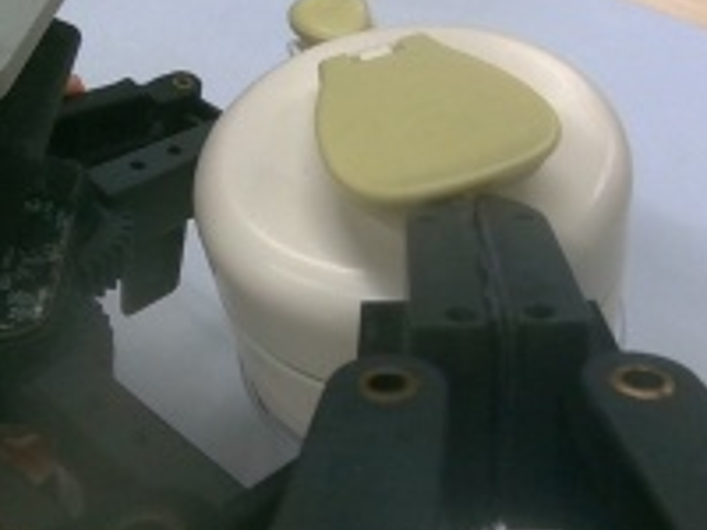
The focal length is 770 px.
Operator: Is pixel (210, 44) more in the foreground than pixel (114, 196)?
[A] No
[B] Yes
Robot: A
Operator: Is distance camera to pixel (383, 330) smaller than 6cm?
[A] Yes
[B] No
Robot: B
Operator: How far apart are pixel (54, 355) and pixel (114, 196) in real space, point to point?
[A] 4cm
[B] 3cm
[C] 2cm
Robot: A
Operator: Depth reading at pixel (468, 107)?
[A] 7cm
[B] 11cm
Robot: B
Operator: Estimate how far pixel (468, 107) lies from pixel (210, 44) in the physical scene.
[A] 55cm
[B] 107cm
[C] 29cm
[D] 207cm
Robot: C
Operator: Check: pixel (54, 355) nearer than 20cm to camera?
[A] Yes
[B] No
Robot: A
